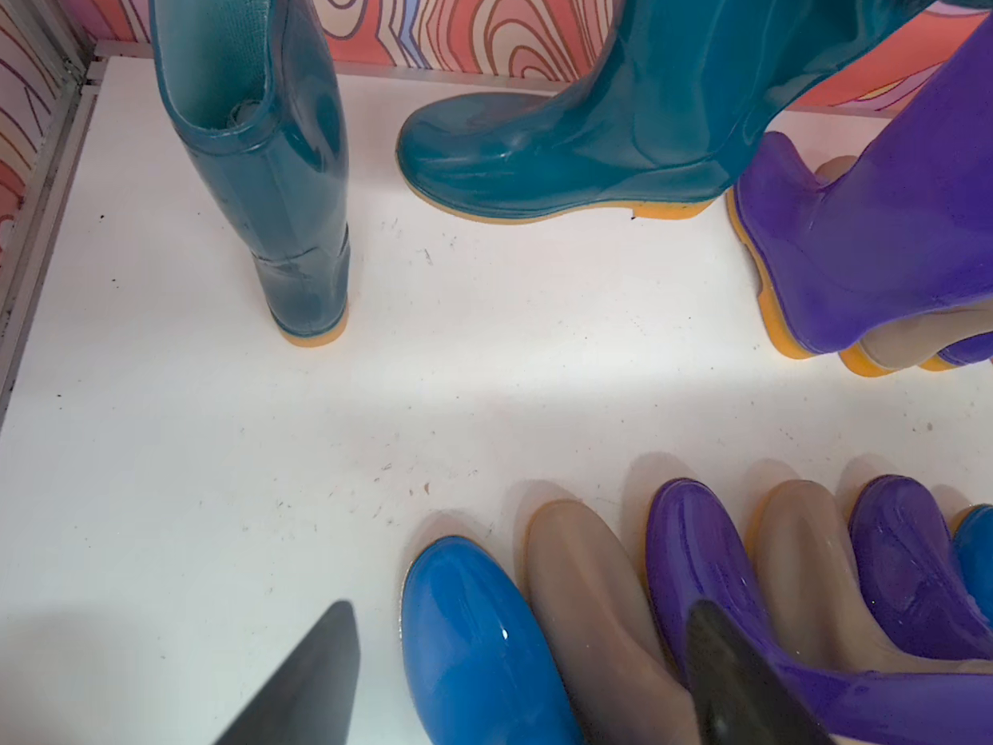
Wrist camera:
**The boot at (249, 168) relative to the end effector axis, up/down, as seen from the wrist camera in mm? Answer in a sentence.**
Seen from the wrist camera, the boot at (249, 168) sits off the gripper axis vertically, at 44mm up.

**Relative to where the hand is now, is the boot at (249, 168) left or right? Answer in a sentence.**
The boot at (249, 168) is positioned to the gripper's left.

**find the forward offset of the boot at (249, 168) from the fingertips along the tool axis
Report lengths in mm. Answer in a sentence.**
The fingertips would draw level with the boot at (249, 168) after a forward move of 163mm.

